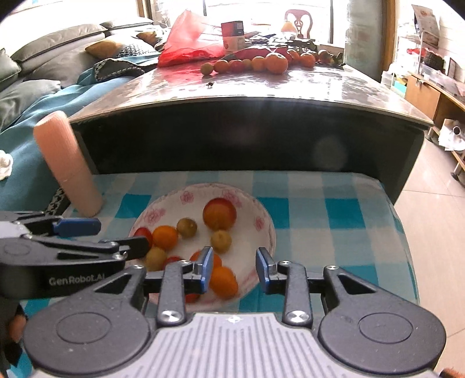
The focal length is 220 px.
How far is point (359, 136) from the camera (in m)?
0.273
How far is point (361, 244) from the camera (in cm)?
24.5
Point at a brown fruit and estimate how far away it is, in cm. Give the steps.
Position in the image: (220, 240)
Edges: (216, 231), (226, 251)
Size in pixels = √((226 − 216)² + (251 − 231)²) = 22 px
Physical size ≈ 2.6 cm
Depth = focal length × physical size ÷ size in pixels = 220 × 2.6 ÷ 22 = 26.0 cm
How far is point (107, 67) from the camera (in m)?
0.526
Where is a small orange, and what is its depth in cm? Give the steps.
Position in the image: (165, 235)
Edges: (152, 238), (178, 238)
Size in pixels = 178 − 152 = 26 px
Physical size ≈ 3.2 cm
Depth = focal length × physical size ÷ size in pixels = 220 × 3.2 ÷ 26 = 27.1 cm
